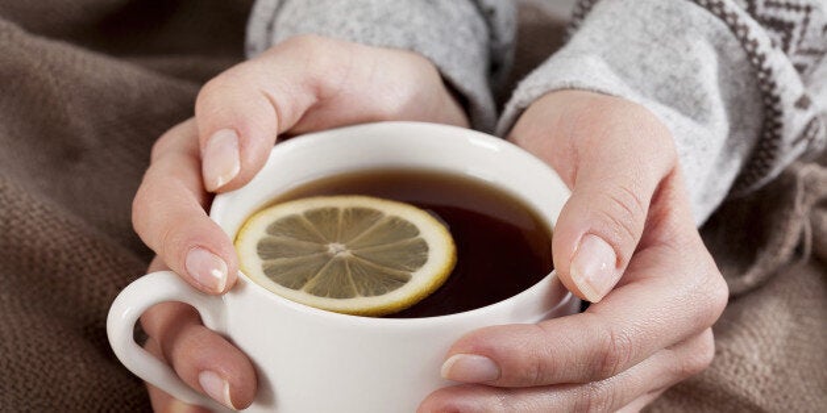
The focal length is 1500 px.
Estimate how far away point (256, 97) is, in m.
0.419
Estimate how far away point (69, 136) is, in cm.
48.2
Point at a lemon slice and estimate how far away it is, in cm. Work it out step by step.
Pixel: (346, 254)
Edge pixels: (236, 246), (454, 259)
Span in the image = √((454 − 236)² + (259 − 246)²) = 218 px
Physical span ≈ 5.7 cm
Depth = focal length × physical span / span in the image = 1500 × 5.7 / 218 = 39.2 cm
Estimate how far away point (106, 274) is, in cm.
43.8
